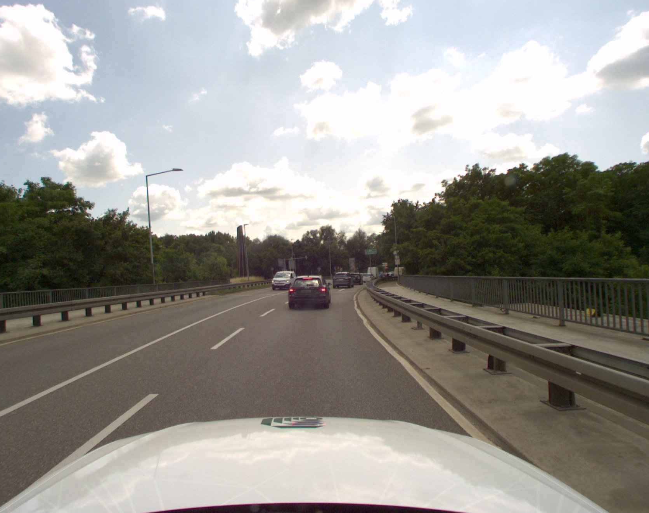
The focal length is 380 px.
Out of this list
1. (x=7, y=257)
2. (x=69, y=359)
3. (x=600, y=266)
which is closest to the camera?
(x=69, y=359)

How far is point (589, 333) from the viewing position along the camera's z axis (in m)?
7.35

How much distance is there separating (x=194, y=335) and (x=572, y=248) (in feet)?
140

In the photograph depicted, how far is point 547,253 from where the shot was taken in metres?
42.2

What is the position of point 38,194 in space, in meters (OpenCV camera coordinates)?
(-20.16, -4.30, 24.68)

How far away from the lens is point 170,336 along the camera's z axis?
9.11m

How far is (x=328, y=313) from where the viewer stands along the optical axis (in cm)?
1434

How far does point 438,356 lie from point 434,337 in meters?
1.51

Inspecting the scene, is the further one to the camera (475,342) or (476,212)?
(476,212)

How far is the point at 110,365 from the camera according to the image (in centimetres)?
604

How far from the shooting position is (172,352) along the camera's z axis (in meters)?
7.24

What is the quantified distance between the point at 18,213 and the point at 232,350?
67.5 ft

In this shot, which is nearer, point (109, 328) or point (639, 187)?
point (109, 328)

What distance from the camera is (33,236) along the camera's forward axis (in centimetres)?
2143

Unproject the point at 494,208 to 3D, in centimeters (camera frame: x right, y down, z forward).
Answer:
(1922, -535, 4620)

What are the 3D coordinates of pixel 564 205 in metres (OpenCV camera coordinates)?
(33.62, -6.99, 57.85)

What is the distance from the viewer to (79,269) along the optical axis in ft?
74.4

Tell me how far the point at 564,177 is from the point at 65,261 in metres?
59.3

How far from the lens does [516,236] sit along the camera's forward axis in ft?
148

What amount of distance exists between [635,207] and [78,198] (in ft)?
219

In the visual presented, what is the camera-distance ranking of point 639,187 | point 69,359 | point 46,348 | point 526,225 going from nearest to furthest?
point 69,359
point 46,348
point 526,225
point 639,187

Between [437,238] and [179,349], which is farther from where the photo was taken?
[437,238]

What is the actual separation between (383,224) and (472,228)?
2813 cm
